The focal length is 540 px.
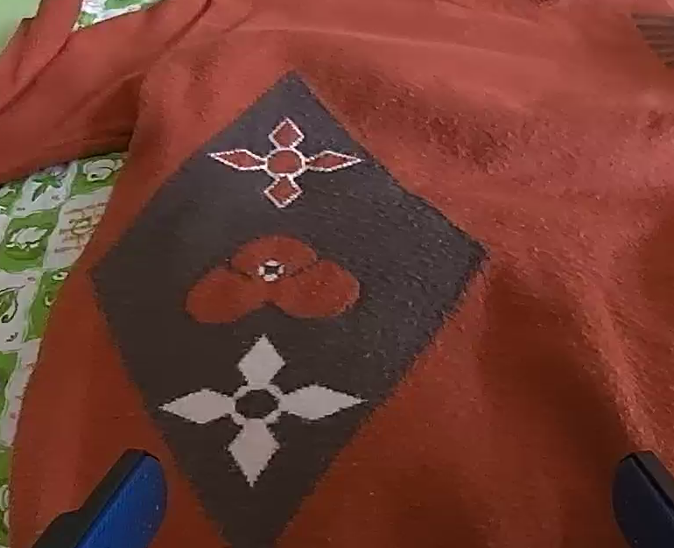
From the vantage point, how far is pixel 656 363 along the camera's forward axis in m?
0.177

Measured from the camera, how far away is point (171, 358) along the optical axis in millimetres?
208

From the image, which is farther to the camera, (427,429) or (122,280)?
(122,280)

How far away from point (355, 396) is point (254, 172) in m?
0.130

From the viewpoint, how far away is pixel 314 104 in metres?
0.289

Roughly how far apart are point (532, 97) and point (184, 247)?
0.199 m

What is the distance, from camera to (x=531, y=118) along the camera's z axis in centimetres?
26.3

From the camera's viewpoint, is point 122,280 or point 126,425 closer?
point 126,425

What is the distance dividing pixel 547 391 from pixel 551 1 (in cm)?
32.8

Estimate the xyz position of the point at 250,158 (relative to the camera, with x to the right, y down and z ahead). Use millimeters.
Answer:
(-45, -59, 271)

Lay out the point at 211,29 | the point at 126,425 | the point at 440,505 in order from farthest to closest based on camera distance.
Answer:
1. the point at 211,29
2. the point at 126,425
3. the point at 440,505

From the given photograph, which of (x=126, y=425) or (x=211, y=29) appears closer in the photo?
(x=126, y=425)

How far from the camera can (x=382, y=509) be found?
0.163m

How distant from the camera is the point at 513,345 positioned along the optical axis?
0.643 feet

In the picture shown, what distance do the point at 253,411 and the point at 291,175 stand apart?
0.407 feet

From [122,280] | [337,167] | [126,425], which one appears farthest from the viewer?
[337,167]

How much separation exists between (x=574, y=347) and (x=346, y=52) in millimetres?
210

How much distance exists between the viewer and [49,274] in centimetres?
25.1

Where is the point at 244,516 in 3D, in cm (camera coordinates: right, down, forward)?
(-3.2, 8.0, 16.6)

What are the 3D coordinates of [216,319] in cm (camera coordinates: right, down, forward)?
(-5.0, 1.8, 21.8)

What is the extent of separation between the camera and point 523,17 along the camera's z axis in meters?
0.349

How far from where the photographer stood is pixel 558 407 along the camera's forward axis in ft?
0.577

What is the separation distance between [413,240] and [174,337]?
0.360 feet
